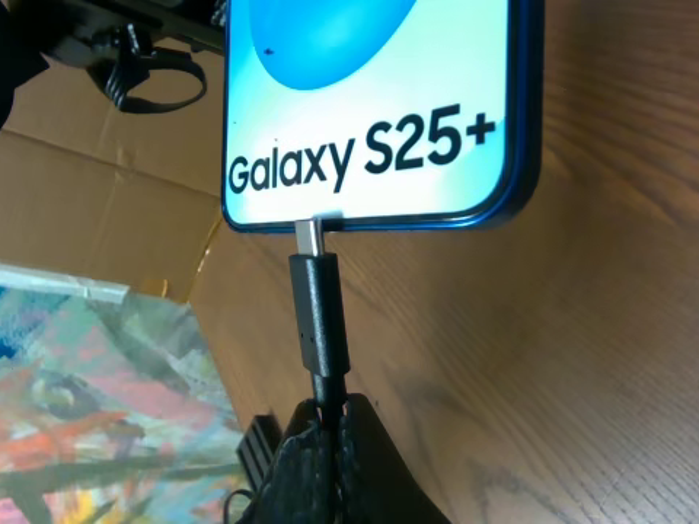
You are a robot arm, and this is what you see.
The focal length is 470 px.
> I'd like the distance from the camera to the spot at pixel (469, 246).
The distance between the lens and the spot at pixel (469, 246) is 0.400 meters.
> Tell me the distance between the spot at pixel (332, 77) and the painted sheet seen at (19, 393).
Measured in 3D, the distance from the spot at pixel (332, 77) to the painted sheet seen at (19, 393) is 0.951 meters.
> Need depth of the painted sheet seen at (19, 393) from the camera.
The camera sees the painted sheet seen at (19, 393) at a depth of 0.795 meters.
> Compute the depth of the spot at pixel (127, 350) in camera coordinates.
Seen from the camera, the spot at pixel (127, 350) lies at a depth of 0.854 meters.
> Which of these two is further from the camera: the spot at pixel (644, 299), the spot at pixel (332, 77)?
Of the spot at pixel (644, 299) and the spot at pixel (332, 77), the more distant from the viewpoint is the spot at pixel (644, 299).
